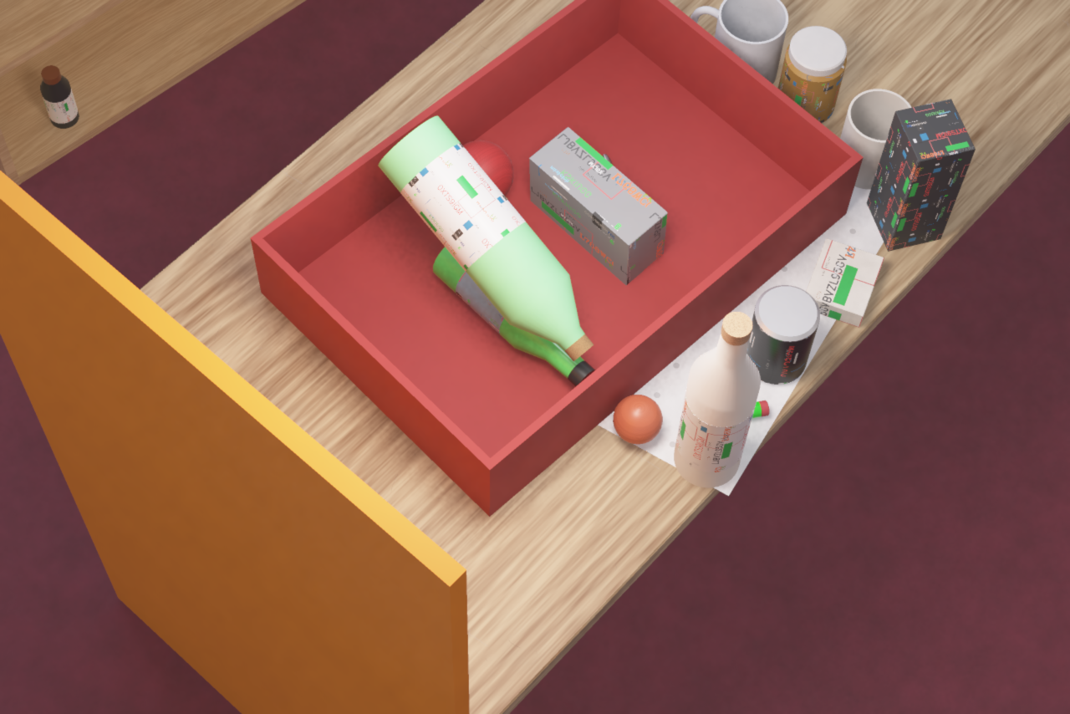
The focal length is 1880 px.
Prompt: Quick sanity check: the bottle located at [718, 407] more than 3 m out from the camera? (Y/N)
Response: N

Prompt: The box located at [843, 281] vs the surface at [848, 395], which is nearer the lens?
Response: box located at [843, 281]

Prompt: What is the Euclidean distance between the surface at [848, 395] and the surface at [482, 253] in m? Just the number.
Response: 1.0

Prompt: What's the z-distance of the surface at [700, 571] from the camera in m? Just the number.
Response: 2.8

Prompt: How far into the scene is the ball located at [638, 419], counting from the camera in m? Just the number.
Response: 2.1

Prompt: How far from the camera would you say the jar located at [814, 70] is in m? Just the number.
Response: 2.3

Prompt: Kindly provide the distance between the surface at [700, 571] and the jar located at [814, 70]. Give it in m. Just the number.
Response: 0.9

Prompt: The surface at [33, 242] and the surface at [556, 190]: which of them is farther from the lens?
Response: surface at [556, 190]

